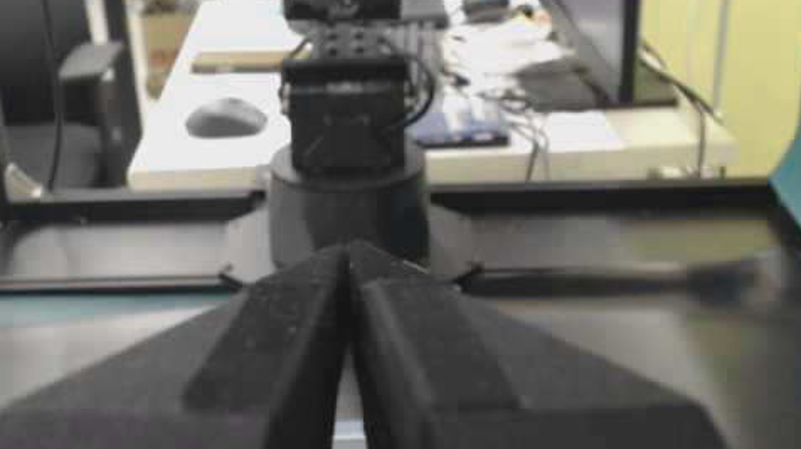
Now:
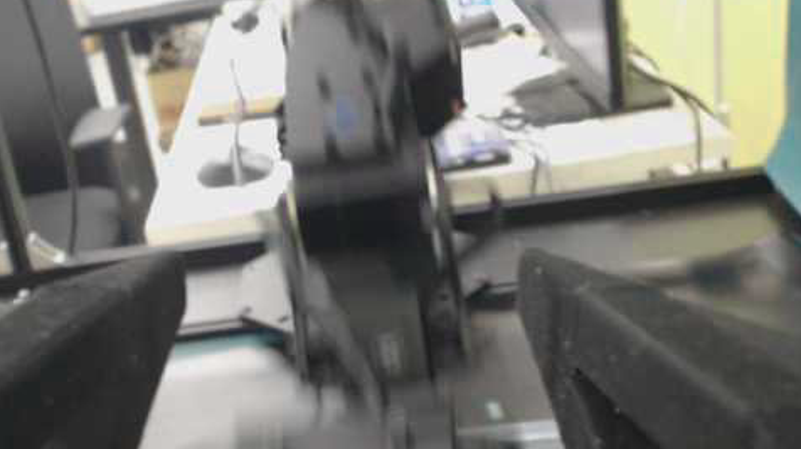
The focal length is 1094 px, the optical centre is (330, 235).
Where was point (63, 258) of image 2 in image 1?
[40, 193]
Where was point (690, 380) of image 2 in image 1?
on the gripper
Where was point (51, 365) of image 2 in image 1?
on the gripper
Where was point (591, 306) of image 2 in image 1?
on the gripper
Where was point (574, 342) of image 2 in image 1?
on the gripper
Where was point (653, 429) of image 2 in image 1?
on the gripper
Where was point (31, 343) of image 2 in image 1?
on the gripper
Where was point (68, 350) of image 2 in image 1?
on the gripper
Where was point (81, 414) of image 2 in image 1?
on the gripper
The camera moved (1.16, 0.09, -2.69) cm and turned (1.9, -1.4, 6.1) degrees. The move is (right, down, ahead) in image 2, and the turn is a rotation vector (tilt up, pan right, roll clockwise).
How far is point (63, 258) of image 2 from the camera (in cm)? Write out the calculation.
Match in image 1: (40, 193)
Lens distortion: small
Corrected for the turn = (40, 193) rotated by (-1.9, 1.4, -6.1) degrees = (68, 259)
Parallax in x = 68 - 63 = 5 px, too small to triangulate
Depth ~ 103.1 cm
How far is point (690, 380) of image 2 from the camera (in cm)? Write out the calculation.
Match in image 1: it moves with the camera, so can't triangulate
Depth ~ 10.4 cm
